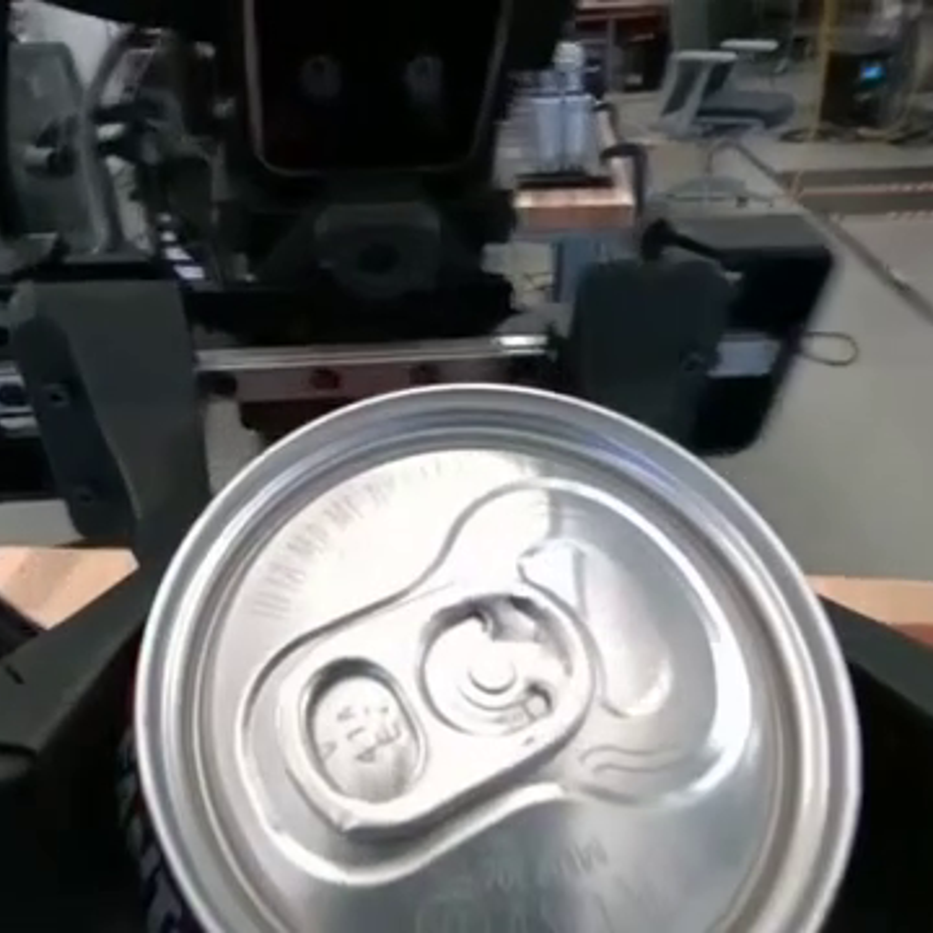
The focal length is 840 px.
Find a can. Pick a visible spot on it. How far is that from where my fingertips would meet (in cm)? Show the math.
Where the fingertips would meet: at (468, 606), depth ~ 10.9 cm
Can: at (496, 703), depth ~ 7.3 cm
Ahead = object depth - fingertip depth = 7.3 - 10.9 = -3.6 cm
Right of the fingertips ~ -0.1 cm
Down from the fingertips ~ 0.2 cm
Total distance = sqrt(ahead**2 + right**2 + down**2) = sqrt((-3.6)**2 + (-0.1)**2 + 0.2**2) = 3.6 cm
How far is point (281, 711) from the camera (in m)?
0.074
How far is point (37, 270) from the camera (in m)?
0.161
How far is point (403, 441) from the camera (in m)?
0.087
